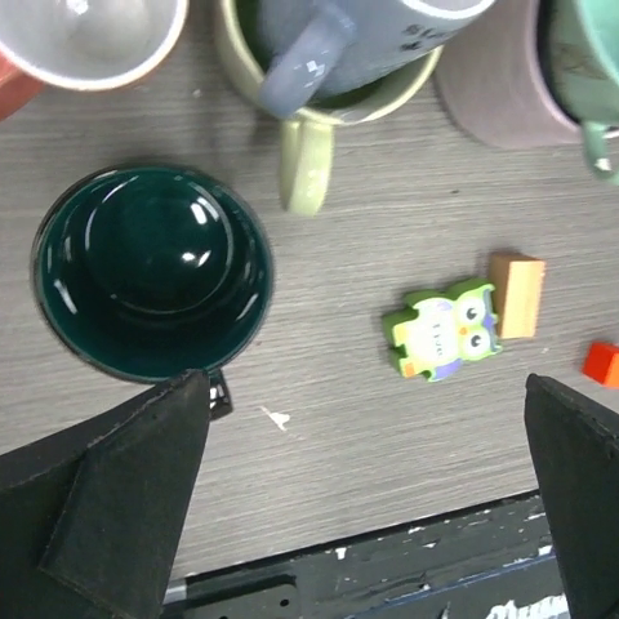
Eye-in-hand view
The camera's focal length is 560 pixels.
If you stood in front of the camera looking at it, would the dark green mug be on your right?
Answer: Yes
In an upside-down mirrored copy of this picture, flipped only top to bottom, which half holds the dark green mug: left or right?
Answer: Left
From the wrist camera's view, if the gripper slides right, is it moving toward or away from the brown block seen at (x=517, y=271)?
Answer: Toward
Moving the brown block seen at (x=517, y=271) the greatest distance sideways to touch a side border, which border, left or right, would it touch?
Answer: Left
